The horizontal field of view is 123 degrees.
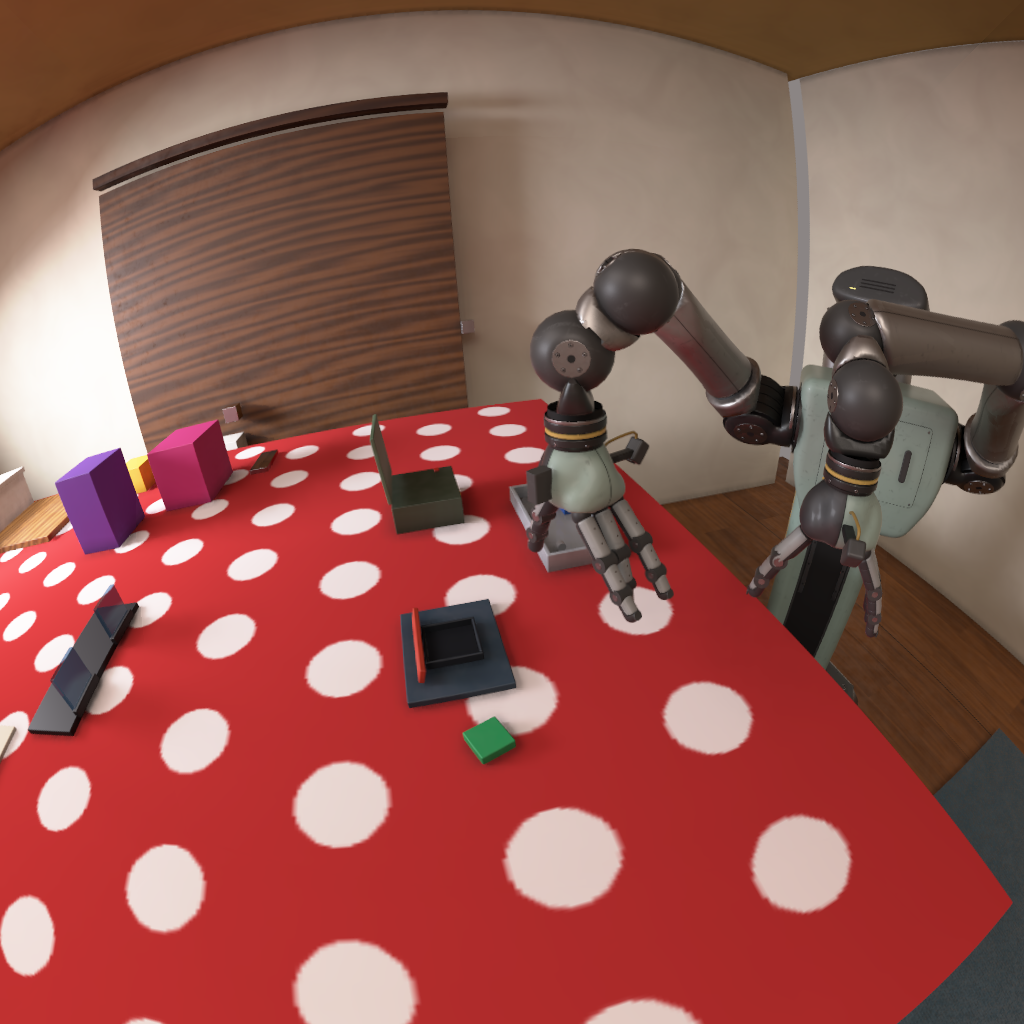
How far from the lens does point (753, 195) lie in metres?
1.863

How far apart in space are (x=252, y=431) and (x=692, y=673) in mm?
1845

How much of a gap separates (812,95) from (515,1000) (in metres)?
3.393

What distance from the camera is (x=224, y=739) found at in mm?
500

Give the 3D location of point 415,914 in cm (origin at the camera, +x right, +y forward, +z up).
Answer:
(-8.9, 32.7, -37.3)

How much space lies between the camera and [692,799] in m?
0.417

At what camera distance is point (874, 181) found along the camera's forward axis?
57.17 inches

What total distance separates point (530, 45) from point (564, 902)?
2570 mm

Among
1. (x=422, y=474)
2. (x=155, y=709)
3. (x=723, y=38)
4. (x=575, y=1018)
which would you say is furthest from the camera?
(x=723, y=38)

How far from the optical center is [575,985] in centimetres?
26.0

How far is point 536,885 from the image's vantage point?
35.3 centimetres

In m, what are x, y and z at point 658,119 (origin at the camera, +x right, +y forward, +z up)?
(0.676, 1.614, 1.812)

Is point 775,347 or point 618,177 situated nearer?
point 618,177

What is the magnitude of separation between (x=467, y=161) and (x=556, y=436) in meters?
1.803

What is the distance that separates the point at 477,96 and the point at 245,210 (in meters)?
1.042

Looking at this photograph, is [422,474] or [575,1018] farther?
[422,474]

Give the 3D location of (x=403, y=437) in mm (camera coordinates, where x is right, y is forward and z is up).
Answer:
(-342, 1471, 235)

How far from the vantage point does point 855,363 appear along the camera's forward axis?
34.1 centimetres

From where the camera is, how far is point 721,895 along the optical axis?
0.315 metres

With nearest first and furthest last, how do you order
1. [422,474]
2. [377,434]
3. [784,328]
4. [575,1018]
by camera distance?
[575,1018], [377,434], [422,474], [784,328]

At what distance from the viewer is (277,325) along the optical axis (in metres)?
1.597

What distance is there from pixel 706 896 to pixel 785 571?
35.21 inches

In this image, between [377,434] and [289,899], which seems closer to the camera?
[289,899]
